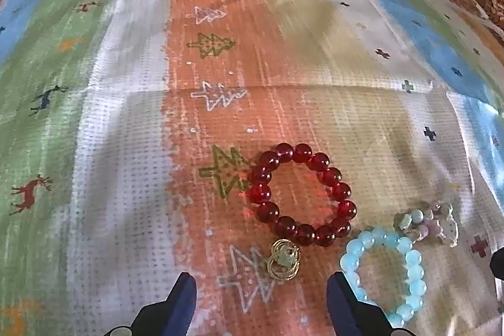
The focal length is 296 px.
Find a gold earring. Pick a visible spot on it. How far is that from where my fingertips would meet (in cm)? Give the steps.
Where the fingertips would meet: pixel (260, 284), depth ≈ 13.1 cm
Gold earring: pixel (283, 266), depth ≈ 17.1 cm
Forward = object depth − fingertip depth = 17.1 − 13.1 = 4.0 cm
Right of the fingertips ≈ 1.4 cm
Down from the fingertips ≈ 0.0 cm
Distance = √(forward² + right² + down²) = √(4.0² + 1.4² + 0.0²) = 4.2 cm
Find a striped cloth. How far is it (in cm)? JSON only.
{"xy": [39, 130], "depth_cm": 17.2}
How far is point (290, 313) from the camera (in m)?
0.160
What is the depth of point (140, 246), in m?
0.157
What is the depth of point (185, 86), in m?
0.216
